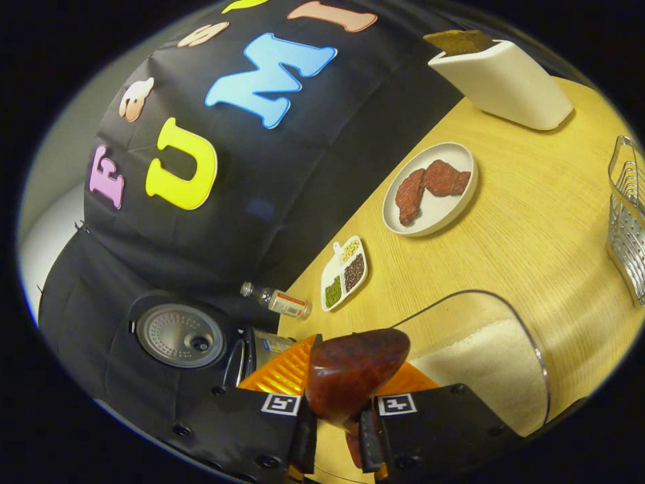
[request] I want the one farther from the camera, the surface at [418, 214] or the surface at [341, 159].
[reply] The surface at [341, 159]
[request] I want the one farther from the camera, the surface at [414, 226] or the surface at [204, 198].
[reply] The surface at [204, 198]
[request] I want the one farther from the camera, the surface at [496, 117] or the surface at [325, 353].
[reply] The surface at [496, 117]
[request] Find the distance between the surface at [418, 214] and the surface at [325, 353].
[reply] 341 millimetres
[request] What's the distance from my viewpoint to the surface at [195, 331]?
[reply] 356 millimetres
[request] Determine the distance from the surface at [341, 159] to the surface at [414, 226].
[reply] 360 millimetres
